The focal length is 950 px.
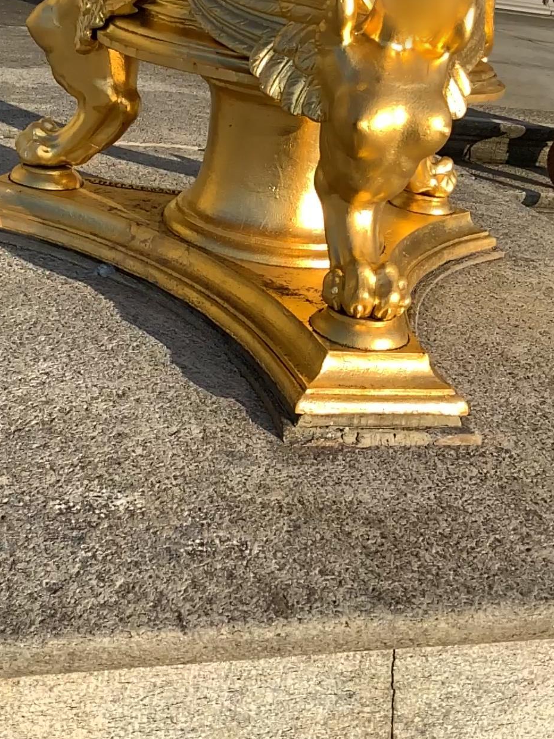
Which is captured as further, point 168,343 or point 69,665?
point 168,343

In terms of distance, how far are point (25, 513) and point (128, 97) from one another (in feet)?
2.52

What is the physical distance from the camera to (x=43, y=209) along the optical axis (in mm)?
1362

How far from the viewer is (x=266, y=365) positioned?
3.46 feet

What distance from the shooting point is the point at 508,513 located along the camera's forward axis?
35.9 inches

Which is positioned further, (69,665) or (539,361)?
(539,361)

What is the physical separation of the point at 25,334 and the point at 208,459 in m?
0.31

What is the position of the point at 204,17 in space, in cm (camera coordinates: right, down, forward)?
(-8, -39, 105)

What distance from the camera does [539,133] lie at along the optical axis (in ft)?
11.0

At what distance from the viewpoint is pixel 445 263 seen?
1.58 meters

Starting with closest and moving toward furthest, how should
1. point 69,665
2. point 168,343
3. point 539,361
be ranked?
point 69,665 < point 168,343 < point 539,361

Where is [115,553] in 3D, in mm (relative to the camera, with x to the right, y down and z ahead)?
(-131, 148, 762)

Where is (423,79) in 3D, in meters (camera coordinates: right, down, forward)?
(0.15, -0.29, 0.96)

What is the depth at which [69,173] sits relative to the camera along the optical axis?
55.4 inches

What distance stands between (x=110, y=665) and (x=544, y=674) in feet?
1.80

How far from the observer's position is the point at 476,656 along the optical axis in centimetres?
101

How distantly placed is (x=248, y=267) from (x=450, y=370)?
0.92 ft

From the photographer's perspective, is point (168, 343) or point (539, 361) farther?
point (539, 361)

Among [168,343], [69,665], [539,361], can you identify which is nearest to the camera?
[69,665]

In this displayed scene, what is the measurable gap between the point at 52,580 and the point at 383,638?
264mm

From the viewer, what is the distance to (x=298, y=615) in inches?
29.2

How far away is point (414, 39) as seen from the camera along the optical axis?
3.12 feet

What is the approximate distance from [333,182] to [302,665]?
1.63 ft
